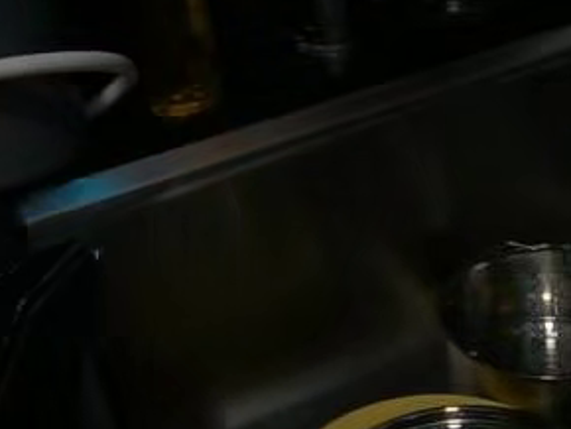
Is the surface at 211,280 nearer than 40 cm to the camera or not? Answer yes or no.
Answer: No.
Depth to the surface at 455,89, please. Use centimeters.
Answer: 56.8
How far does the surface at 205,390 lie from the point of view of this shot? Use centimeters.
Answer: 54.2
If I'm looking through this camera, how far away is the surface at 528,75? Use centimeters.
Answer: 58.1
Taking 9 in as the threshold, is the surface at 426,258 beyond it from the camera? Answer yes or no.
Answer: Yes.
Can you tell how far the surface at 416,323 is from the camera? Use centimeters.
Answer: 59.9
